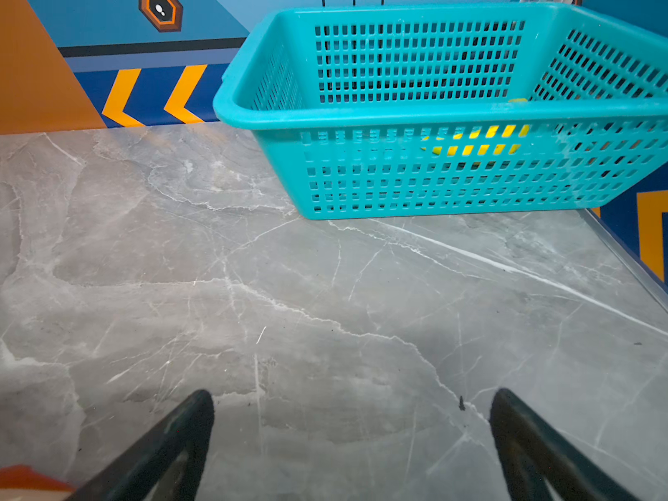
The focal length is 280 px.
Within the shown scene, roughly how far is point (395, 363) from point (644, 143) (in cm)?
21.5

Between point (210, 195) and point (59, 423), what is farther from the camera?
point (210, 195)

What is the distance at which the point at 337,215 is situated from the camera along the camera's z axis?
24.3 centimetres

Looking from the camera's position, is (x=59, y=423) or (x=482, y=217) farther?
(x=482, y=217)

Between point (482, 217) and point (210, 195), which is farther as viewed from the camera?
point (210, 195)

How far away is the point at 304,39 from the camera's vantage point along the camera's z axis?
328 mm

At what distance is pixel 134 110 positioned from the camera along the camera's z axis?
40.8cm

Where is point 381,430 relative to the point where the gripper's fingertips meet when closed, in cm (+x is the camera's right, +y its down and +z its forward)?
(2.1, 4.3, 5.7)

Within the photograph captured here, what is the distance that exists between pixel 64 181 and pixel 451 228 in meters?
0.398

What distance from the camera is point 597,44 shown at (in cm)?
26.1

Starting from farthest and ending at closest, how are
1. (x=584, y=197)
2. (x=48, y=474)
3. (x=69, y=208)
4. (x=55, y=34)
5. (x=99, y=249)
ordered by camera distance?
1. (x=55, y=34)
2. (x=69, y=208)
3. (x=99, y=249)
4. (x=584, y=197)
5. (x=48, y=474)

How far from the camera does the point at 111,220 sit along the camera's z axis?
0.888 ft

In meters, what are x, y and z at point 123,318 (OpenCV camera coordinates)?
(-0.145, 0.044, 0.206)

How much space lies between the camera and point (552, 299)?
19.2 centimetres

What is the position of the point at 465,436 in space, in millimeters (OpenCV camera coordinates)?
(70, 93, 147)

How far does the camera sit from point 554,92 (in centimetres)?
30.5

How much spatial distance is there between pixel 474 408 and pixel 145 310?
8.75 inches

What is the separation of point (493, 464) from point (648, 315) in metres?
0.152

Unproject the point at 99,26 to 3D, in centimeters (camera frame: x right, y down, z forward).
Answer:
(-27.3, -24.6, 34.0)

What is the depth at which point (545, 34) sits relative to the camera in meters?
0.311

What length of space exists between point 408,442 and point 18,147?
52.2 cm

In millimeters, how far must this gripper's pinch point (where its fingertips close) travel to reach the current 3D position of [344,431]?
72

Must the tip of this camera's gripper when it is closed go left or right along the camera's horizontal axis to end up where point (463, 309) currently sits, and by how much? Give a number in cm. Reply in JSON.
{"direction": "right", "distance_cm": 8.6}

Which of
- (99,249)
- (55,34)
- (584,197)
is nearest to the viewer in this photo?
(584,197)

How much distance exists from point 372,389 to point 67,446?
16.4cm

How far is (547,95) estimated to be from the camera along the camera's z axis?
320 mm

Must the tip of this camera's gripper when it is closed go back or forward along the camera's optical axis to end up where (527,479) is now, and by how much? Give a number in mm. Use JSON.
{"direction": "back", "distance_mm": 18}
